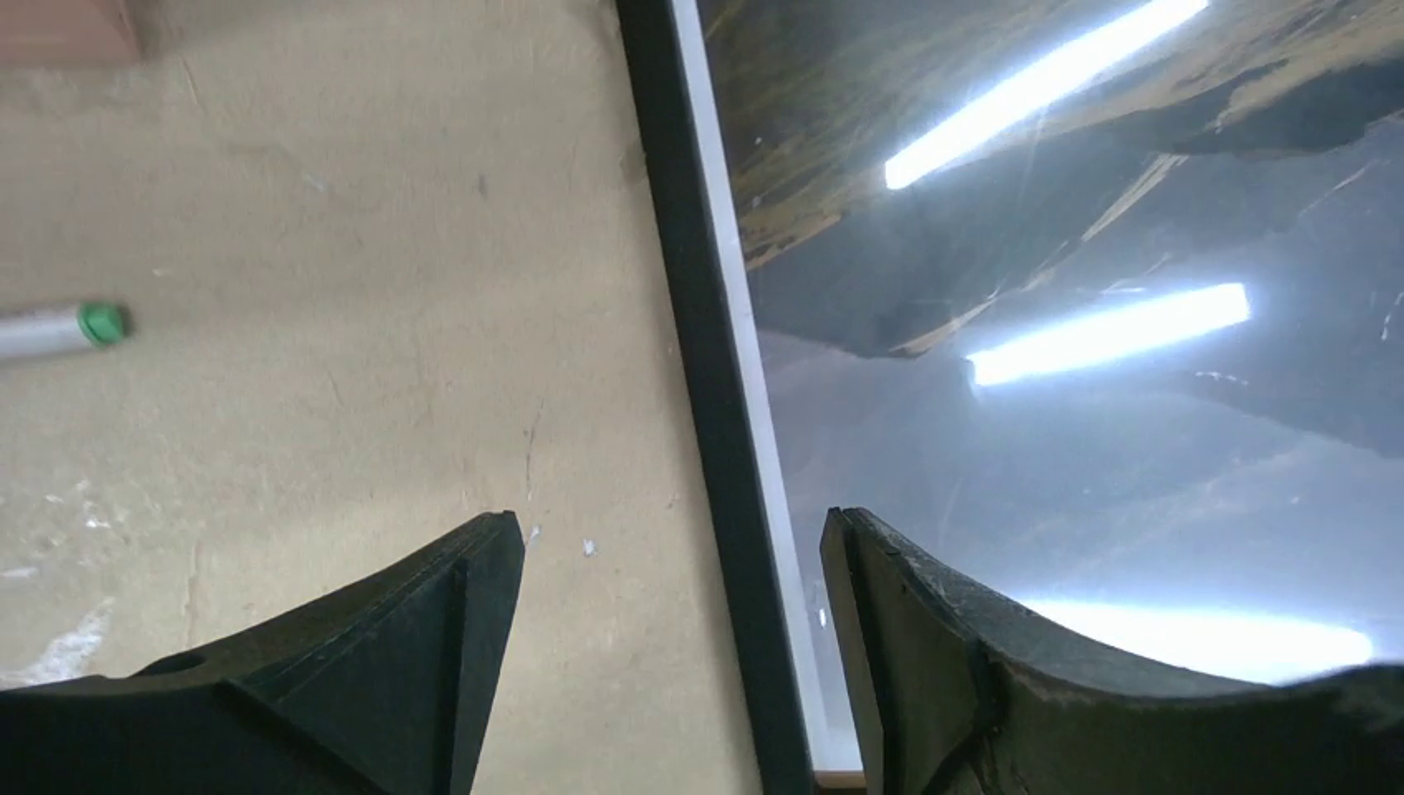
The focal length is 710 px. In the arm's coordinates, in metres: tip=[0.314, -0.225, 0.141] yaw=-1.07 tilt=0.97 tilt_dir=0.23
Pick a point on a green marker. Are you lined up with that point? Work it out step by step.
Green marker: at (60, 330)
Going straight down, the gripper lands at: (564, 499)
Offset right in the image ≈ -0.146 m
Offset up in the image ≈ 0.049 m
Image right, in the arm's axes = (cos(yaw), sin(yaw)) = (cos(-1.07), sin(-1.07)) = (0.480, -0.877)
Image up, in the arm's axes = (-sin(yaw), cos(yaw)) = (0.877, 0.480)
Move = offset right · image right + offset up · image up = -0.146 · (0.480, -0.877) + 0.049 · (0.877, 0.480) = (-0.027, 0.152) m
Goal = tip + move = (0.314, -0.225) + (-0.027, 0.152) = (0.287, -0.073) m
Distance to move = √((-0.027)² + 0.152²) = 0.154 m
Lined up (within 0.02 m)? 0.154 ≥ 0.02, so no
